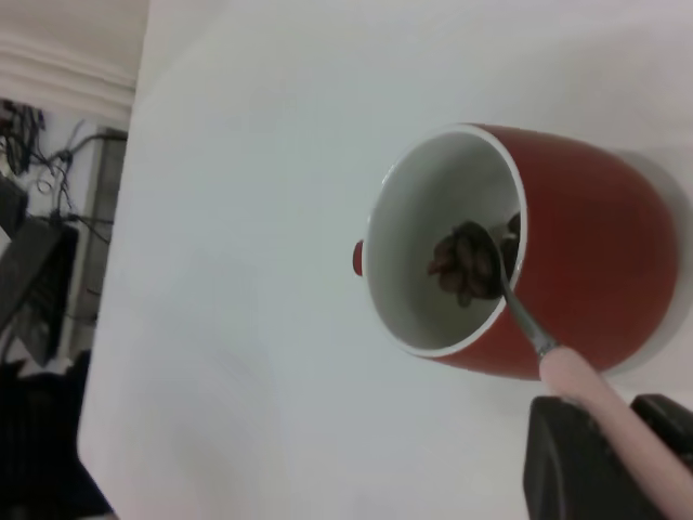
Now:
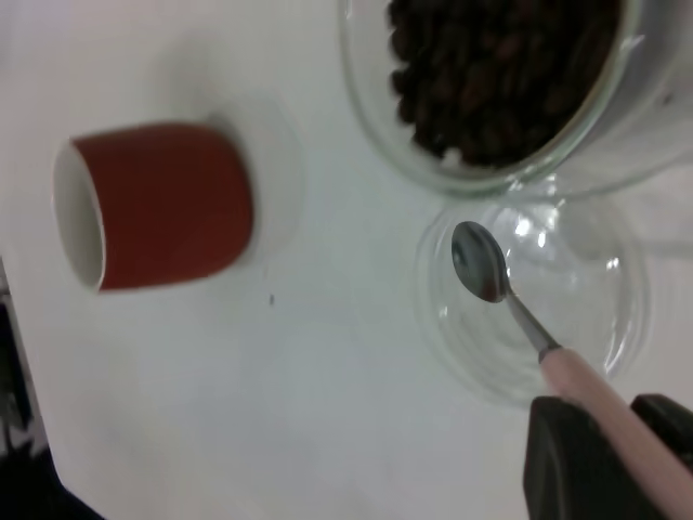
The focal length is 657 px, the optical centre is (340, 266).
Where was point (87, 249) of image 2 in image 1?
[396, 274]
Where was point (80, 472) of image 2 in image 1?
[119, 464]
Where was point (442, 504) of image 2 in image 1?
out of view
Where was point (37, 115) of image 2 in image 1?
[257, 52]
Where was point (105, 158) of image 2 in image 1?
[543, 164]
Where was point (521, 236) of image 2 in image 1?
out of view
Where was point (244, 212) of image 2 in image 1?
[662, 311]
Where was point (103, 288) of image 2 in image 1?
[446, 359]
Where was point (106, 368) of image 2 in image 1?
[223, 376]
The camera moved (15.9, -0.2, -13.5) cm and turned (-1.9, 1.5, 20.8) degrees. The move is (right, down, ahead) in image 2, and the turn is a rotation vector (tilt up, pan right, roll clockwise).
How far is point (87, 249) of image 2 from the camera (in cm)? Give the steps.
Same point in image 1: (396, 274)
Lens distortion: small
Without the rotation = (396, 274) rotated by (1.9, -1.5, -20.8) degrees = (374, 235)
Shift in x = 374 - 87 = 287 px
Pixels from centre = 374 - 340 = 34 px
Depth = (focal length · move right - pixels from centre · move ahead) / shift = (657 · 15.9 - 34 · (-13.5)) / 287 = (10446.3 - (-459)) / 287 = 10905.3 / 287 = 38.0 cm
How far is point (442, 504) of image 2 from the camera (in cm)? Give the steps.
Same point in image 1: out of view, so can't triangulate
Depth ≈ 30.7 cm
